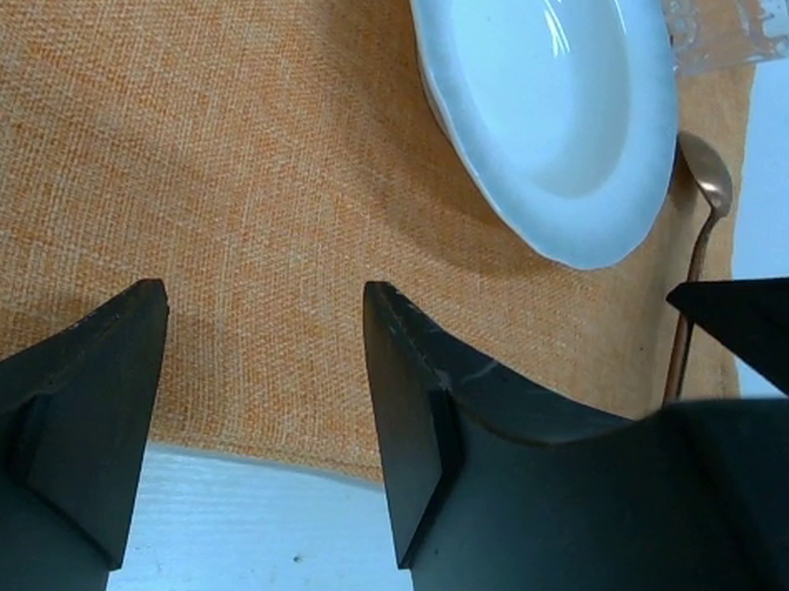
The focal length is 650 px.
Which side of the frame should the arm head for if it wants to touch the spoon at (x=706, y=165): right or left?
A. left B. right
B.
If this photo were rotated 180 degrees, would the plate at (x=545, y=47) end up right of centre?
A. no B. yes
A.
